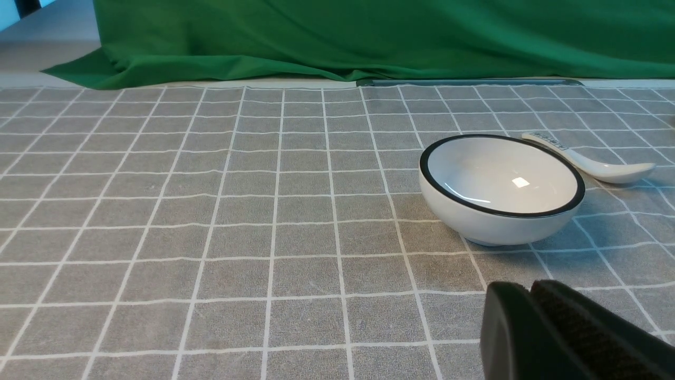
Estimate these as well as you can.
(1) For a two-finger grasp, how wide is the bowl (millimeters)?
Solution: 109 millimetres
